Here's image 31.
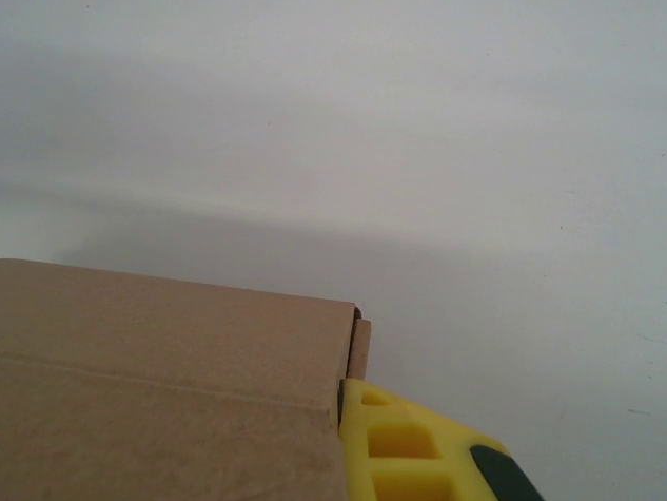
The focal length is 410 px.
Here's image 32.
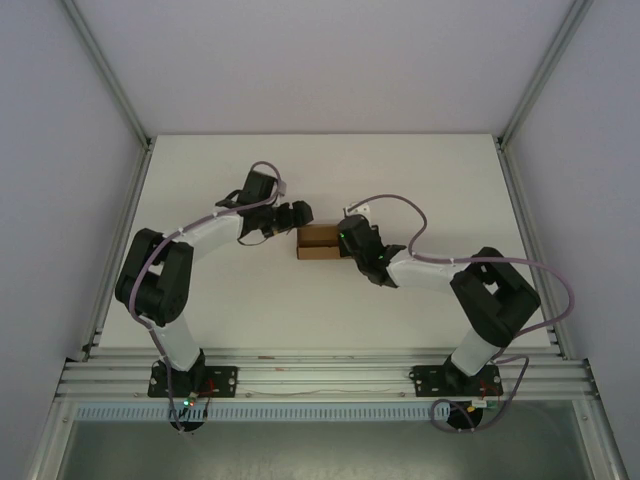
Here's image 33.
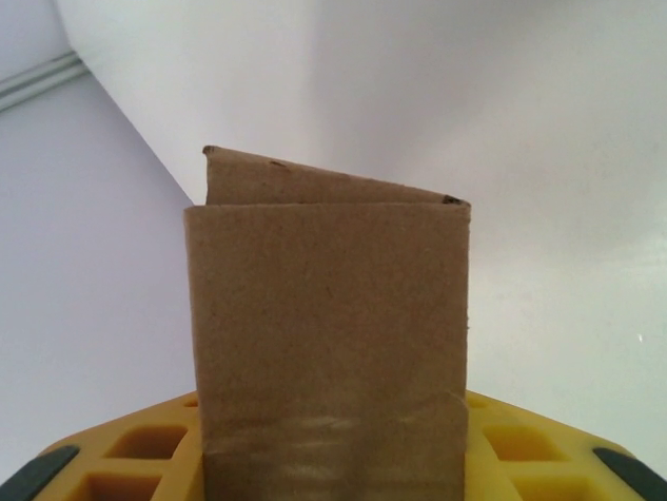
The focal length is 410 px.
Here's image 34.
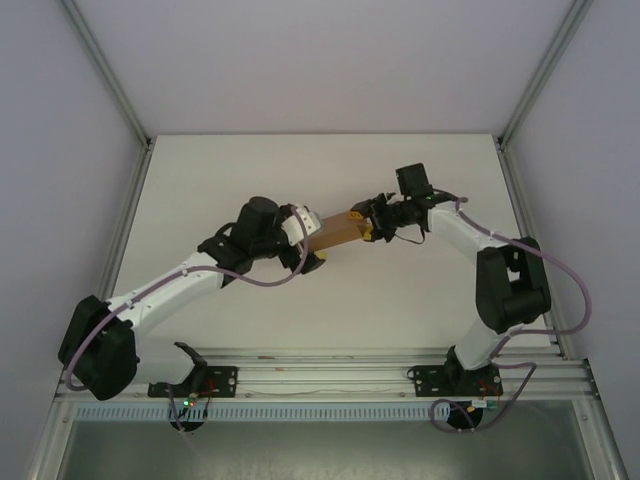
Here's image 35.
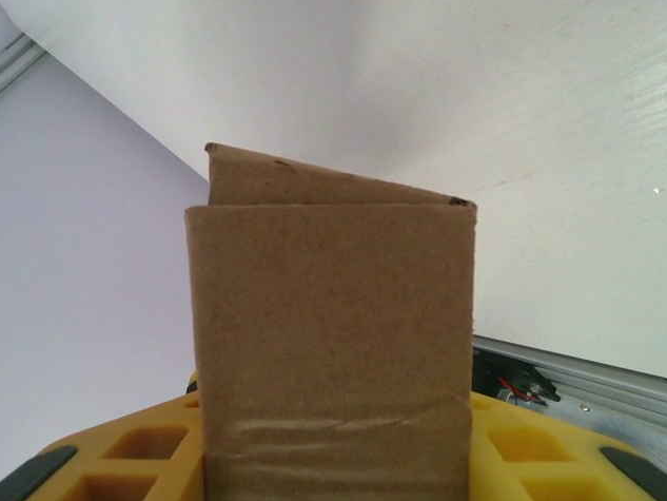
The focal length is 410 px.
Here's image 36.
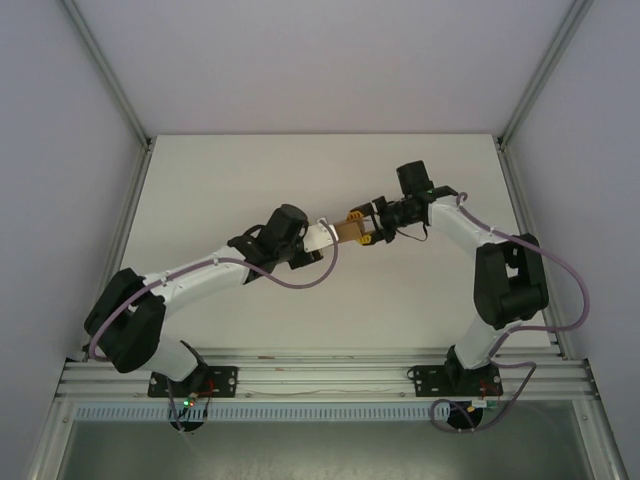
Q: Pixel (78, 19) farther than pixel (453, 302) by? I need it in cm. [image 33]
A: 46.2
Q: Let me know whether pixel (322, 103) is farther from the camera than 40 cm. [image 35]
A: No.
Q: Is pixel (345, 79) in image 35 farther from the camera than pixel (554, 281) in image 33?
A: Yes.
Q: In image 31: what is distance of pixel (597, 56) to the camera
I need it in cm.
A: 26.3
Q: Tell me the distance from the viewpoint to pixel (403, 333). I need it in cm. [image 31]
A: 18.0
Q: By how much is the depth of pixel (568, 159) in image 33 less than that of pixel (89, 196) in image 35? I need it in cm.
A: 50.0
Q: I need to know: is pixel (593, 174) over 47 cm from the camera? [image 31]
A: No.
